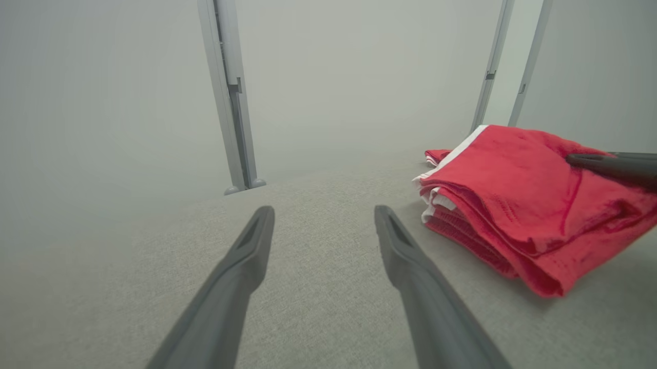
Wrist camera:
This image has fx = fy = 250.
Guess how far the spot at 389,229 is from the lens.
~0.090 meters
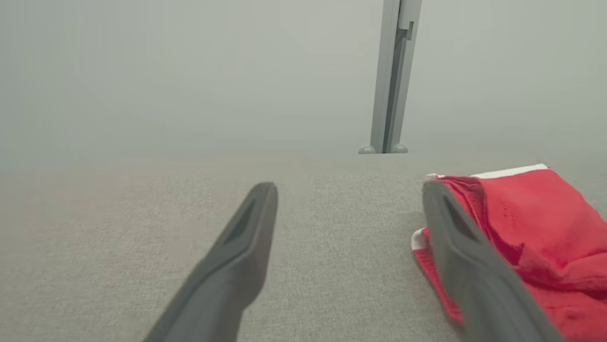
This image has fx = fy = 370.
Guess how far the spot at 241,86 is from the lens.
~0.718 meters
